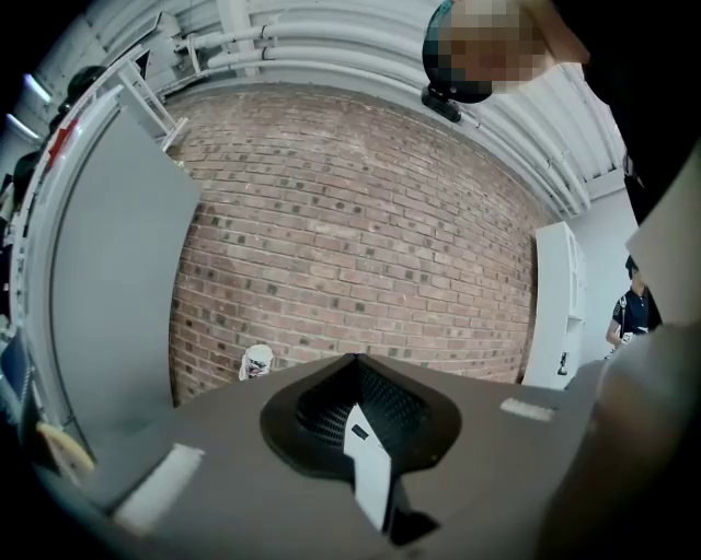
| point (278, 224)/point (495, 247) farther from lens | point (495, 247) |
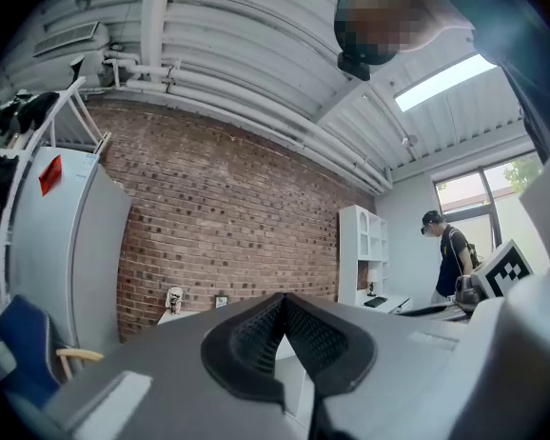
| point (363, 249)/point (230, 187) farther from lens | point (363, 249) |
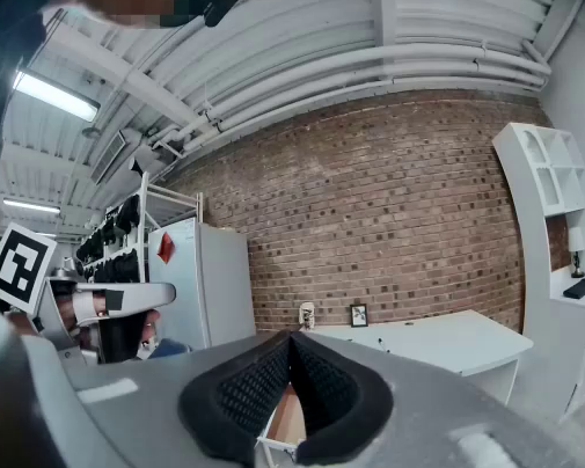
| point (380, 155)/point (254, 276) farther from lens | point (254, 276) |
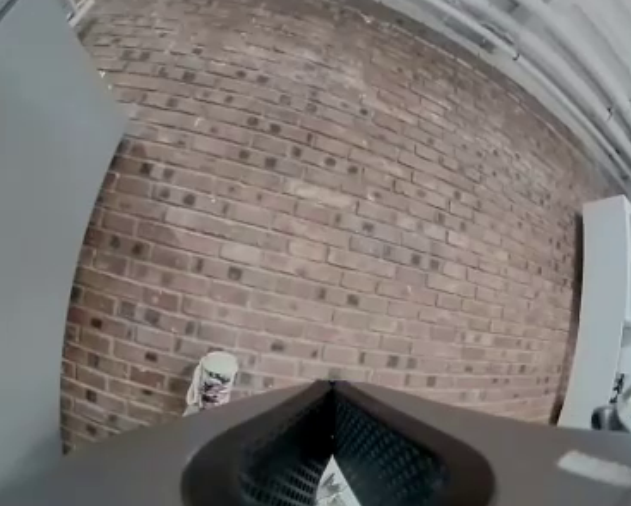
| point (100, 145)/point (373, 482) farther from lens | point (100, 145) |
